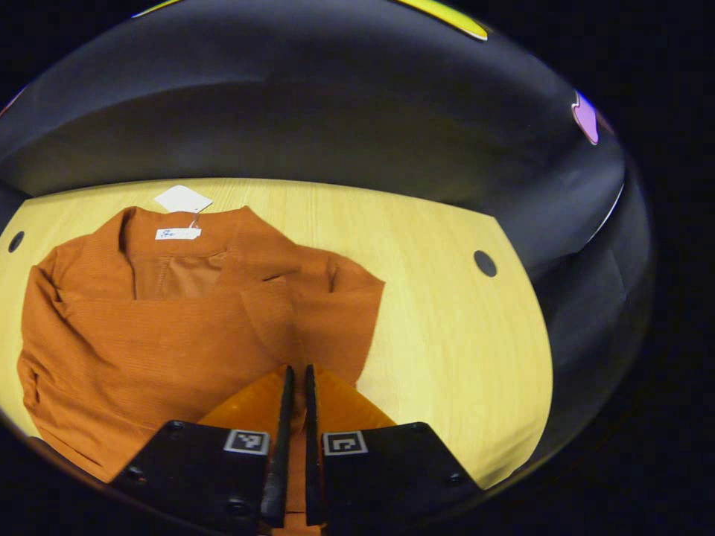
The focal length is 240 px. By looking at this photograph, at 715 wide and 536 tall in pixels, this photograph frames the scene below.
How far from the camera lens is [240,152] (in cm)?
24.9

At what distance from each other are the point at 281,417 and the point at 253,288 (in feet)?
0.48

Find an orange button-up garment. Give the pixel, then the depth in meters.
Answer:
[146,335], 0.137 meters

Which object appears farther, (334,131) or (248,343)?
(334,131)

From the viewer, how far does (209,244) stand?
8.43 inches

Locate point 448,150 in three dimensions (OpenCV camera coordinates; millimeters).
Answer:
(135, -181, 275)

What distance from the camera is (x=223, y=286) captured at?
19.1 centimetres

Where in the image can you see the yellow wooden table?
[451,320]

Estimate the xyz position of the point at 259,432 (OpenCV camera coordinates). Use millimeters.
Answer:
(-30, 66, 59)

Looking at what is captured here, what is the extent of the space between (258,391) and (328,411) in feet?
0.13

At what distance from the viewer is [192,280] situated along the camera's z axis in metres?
0.19

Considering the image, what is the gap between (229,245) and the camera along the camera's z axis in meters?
0.22

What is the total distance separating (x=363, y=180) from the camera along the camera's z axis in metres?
0.33

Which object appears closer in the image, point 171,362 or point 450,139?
point 171,362

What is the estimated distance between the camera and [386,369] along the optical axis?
219 millimetres

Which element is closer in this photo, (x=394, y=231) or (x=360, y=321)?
(x=360, y=321)

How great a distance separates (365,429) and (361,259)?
0.22 meters

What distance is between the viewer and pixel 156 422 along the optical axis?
0.305 feet

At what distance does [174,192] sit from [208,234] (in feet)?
0.41
